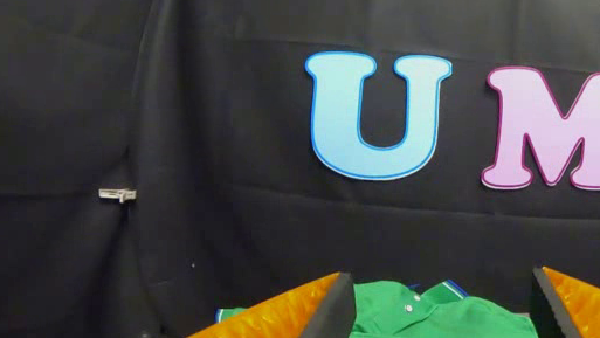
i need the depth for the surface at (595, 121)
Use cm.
Roughly 63.7cm from the viewpoint.
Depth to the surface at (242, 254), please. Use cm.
It's roughly 95.4cm from the lens.
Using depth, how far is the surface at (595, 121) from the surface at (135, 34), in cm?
Estimated: 120.7cm.
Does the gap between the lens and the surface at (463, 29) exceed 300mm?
Yep
